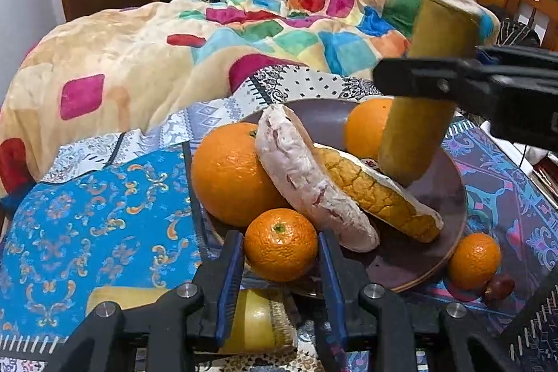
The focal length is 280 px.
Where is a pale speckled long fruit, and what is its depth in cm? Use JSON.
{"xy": [290, 159], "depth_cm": 12.3}
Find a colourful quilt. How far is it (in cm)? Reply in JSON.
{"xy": [105, 72], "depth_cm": 39.4}
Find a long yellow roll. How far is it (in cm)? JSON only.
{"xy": [445, 29], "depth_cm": 9.3}
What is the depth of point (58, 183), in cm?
26.0
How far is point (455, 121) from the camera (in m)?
0.276
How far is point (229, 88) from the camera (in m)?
0.383
